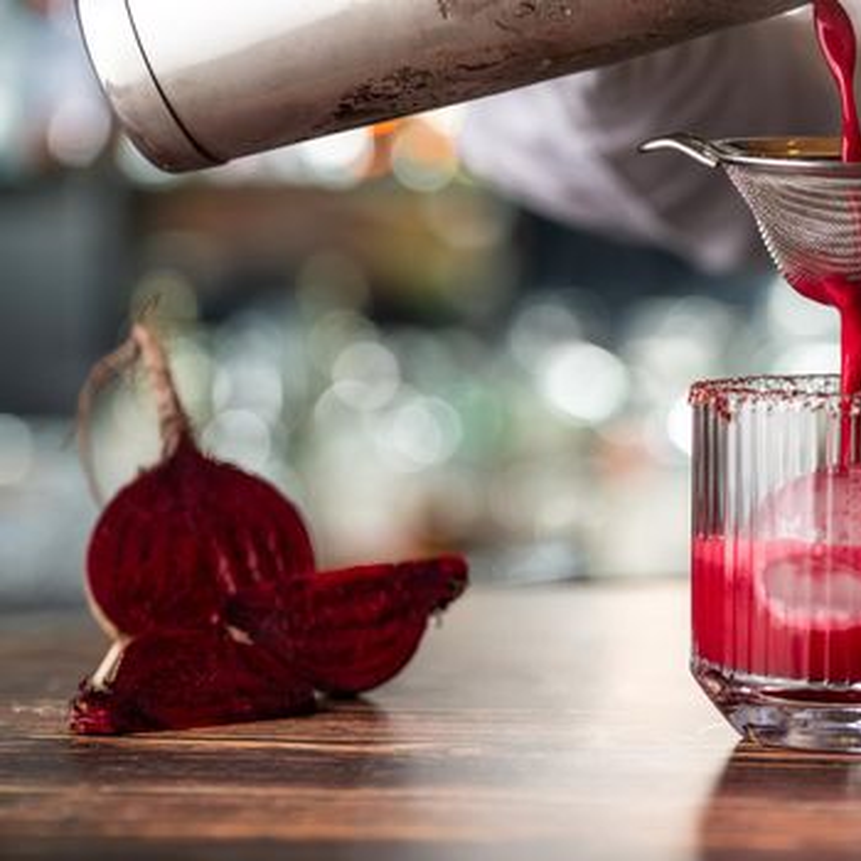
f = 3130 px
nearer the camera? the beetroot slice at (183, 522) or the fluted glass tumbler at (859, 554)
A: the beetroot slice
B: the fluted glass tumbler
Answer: B
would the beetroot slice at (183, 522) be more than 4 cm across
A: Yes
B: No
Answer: A
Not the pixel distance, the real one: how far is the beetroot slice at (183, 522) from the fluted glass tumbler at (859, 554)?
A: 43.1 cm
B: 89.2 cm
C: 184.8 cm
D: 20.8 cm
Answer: D
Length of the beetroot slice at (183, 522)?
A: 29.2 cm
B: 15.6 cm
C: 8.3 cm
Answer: C
